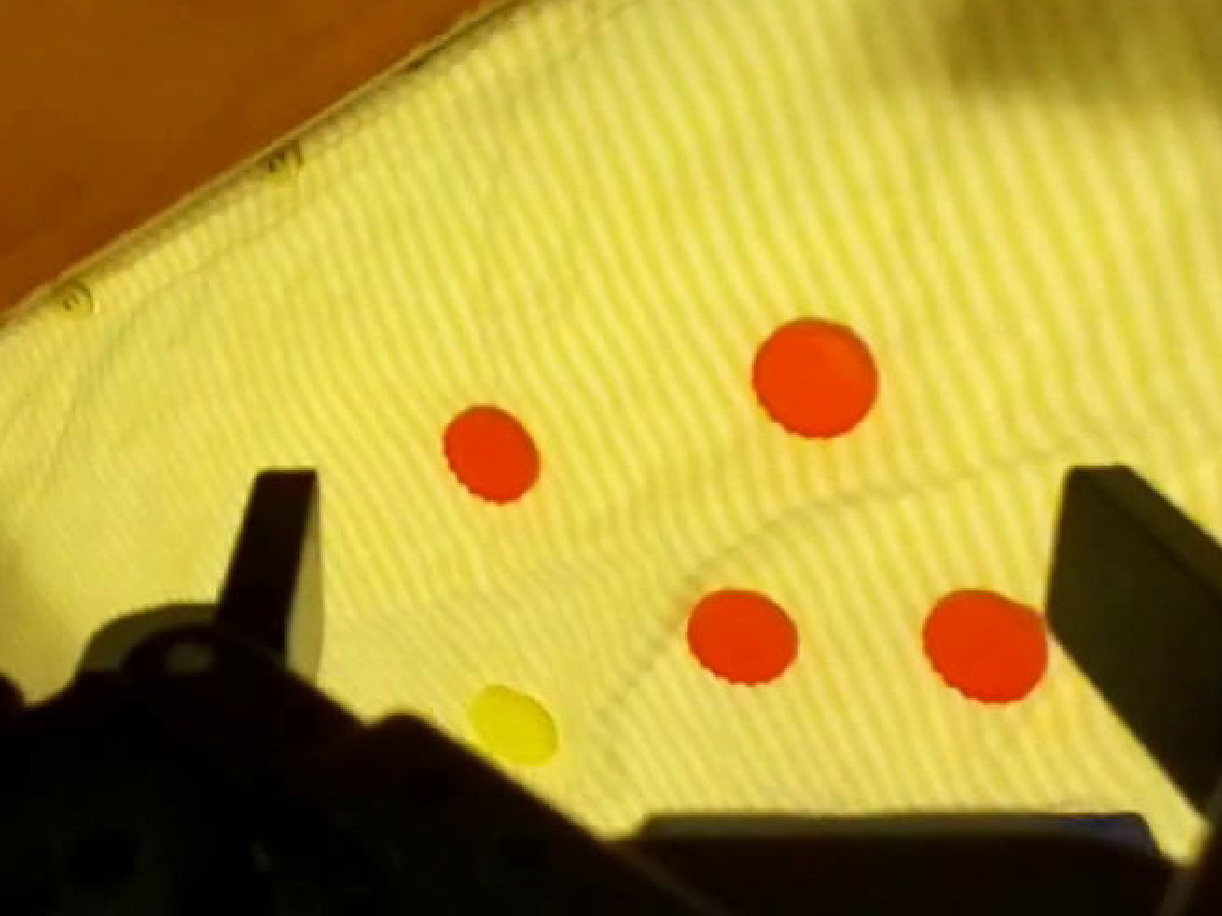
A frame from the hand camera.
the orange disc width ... 3 centimetres
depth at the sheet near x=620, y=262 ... 37 centimetres
